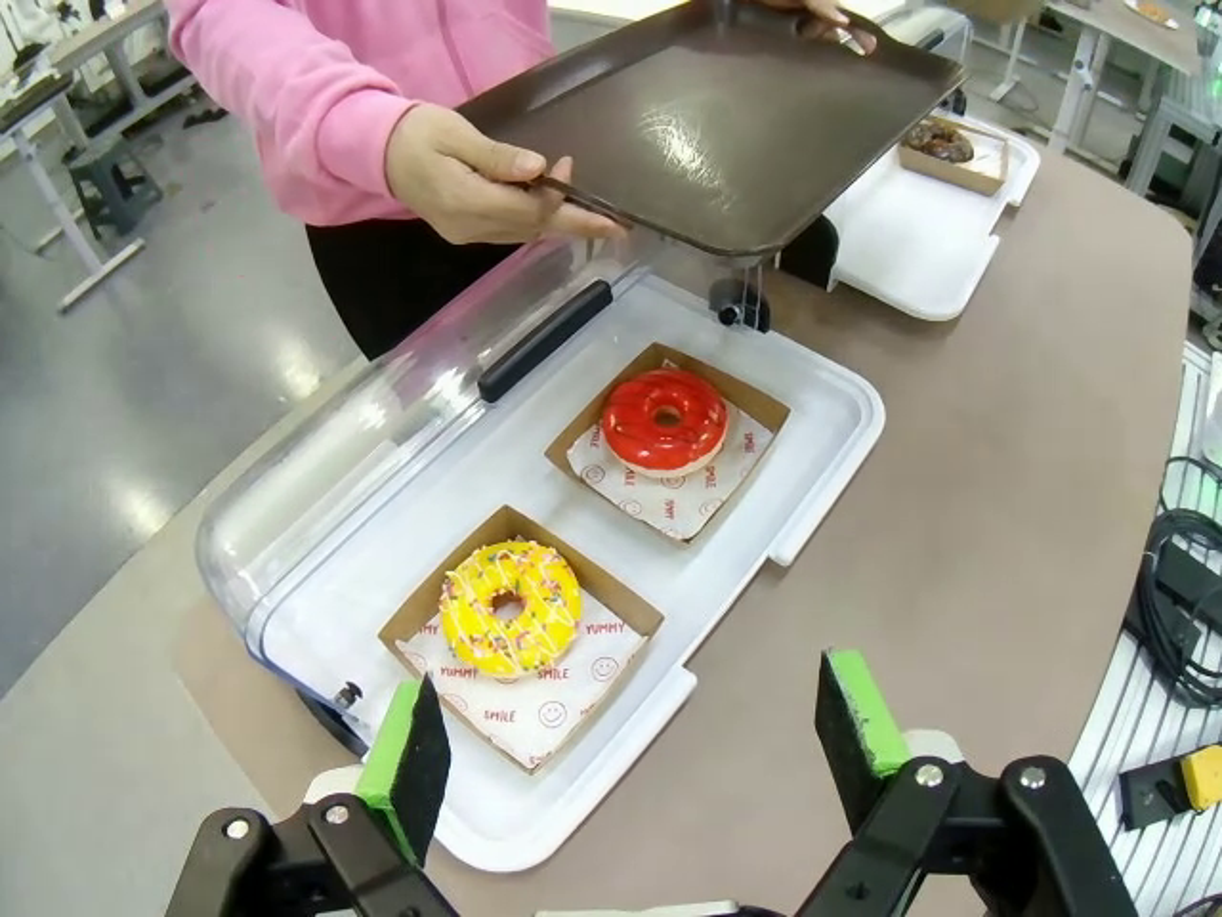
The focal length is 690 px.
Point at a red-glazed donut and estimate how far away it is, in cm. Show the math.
Pixel: (663, 419)
Endpoints: (602, 423), (726, 423)
Apparent size = 726 - 602 = 124 px
Physical size ≈ 9.2 cm
Distance = focal length · physical size / apparent size = 690 · 9.2 / 124 = 51.2 cm
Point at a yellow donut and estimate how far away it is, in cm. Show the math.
Pixel: (524, 572)
Endpoints: (440, 609), (579, 609)
Apparent size = 579 - 440 = 139 px
Physical size ≈ 9.1 cm
Distance = focal length · physical size / apparent size = 690 · 9.1 / 139 = 45.2 cm
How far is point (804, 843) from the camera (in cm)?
37.2
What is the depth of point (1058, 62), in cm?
287.3
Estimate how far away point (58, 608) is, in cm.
144.1
